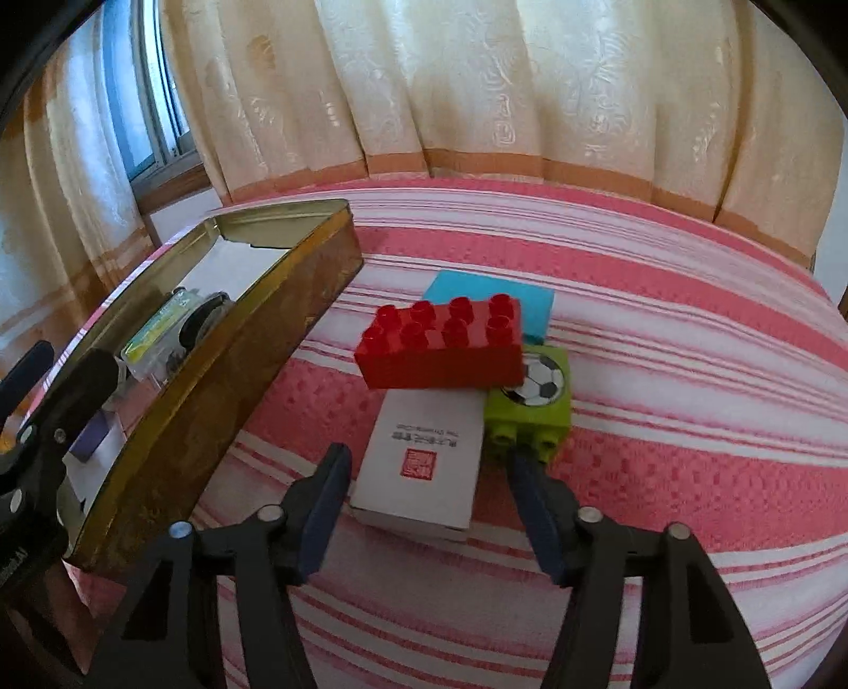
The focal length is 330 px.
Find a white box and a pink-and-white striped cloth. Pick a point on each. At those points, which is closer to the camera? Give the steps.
White box: at (424, 461), depth ≈ 10.8 cm
Pink-and-white striped cloth: at (663, 371), depth ≈ 15.0 cm
Depths: 10.8 < 15.0
Closer: white box
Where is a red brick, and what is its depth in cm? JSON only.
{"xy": [440, 342], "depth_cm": 11.5}
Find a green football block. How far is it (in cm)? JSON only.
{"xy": [533, 403], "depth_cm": 11.3}
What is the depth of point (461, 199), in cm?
32.6
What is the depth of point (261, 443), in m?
0.145
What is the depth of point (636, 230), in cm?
26.1
